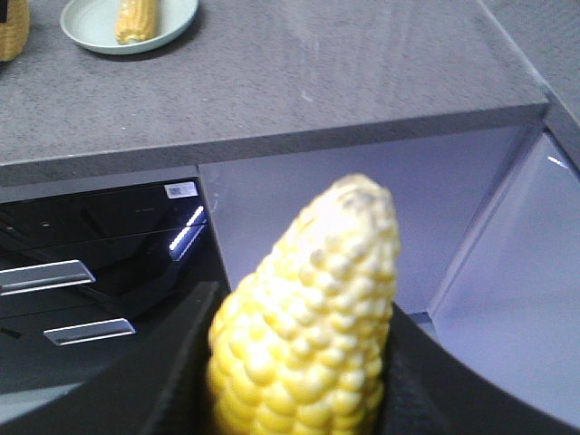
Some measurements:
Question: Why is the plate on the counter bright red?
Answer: It's actually a pale green.

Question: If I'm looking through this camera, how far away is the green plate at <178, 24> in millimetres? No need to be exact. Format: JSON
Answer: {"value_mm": 706}

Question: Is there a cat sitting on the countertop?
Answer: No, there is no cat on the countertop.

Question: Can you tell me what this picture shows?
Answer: A blurry yellow, bumpy object is held by dark gripper fingers in front of a grey speckled countertop, where a piece of corn sits on a pale plate.

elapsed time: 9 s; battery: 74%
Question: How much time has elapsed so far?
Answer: 9 seconds have elapsed so far.

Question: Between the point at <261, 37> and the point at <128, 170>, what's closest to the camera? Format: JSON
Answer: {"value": "point at <128, 170>"}

